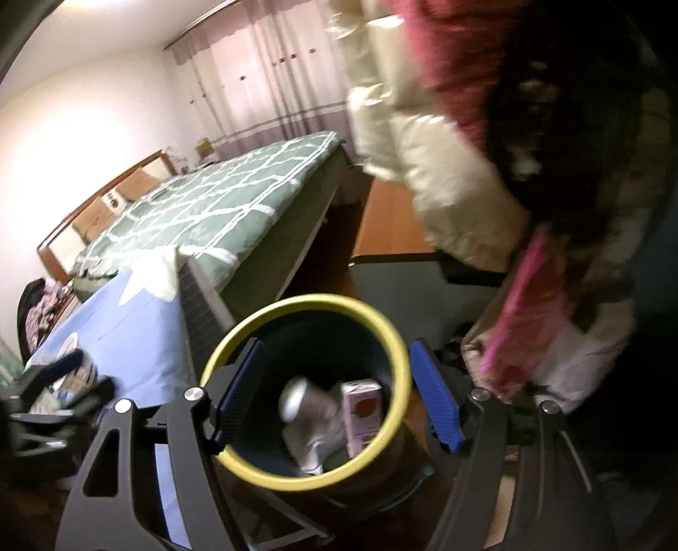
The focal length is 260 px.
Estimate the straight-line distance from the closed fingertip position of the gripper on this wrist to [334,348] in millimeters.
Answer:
239

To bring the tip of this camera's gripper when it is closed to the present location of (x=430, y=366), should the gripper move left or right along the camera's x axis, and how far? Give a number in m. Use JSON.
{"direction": "right", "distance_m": 0.035}

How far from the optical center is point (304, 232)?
132.9cm

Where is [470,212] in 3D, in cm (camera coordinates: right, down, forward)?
(9.3, -4.4, 15.9)

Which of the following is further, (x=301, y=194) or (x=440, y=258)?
(x=301, y=194)

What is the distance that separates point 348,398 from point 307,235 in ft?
3.619

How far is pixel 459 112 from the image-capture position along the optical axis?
10.2 cm

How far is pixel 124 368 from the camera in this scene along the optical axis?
9.64 inches

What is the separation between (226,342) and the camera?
0.310 m

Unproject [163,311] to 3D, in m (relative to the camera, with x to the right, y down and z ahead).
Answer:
(-0.256, 0.051, 0.323)

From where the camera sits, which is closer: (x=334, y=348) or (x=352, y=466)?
(x=352, y=466)

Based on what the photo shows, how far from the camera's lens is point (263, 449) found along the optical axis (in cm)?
30.2

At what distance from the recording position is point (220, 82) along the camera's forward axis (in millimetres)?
2329

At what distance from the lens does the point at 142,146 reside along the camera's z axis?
7.050ft

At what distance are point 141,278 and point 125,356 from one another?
18.1cm

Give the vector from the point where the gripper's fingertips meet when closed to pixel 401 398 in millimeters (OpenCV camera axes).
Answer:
(58, 72, 81)

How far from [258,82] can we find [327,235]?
2.153 m

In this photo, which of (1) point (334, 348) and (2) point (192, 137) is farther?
(2) point (192, 137)

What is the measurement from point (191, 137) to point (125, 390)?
375.4cm

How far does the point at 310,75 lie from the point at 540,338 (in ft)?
10.024

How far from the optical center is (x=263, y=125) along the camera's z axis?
105.50 inches

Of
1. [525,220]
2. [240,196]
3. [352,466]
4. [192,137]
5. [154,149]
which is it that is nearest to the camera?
[525,220]

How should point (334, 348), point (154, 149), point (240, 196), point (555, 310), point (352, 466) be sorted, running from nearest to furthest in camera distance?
1. point (555, 310)
2. point (352, 466)
3. point (334, 348)
4. point (240, 196)
5. point (154, 149)

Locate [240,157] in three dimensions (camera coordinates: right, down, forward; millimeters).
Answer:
(-882, -1106, 2123)

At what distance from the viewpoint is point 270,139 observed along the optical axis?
278.0cm

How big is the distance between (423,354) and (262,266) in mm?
937

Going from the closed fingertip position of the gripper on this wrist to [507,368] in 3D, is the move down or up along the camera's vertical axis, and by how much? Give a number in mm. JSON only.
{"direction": "down", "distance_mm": 32}
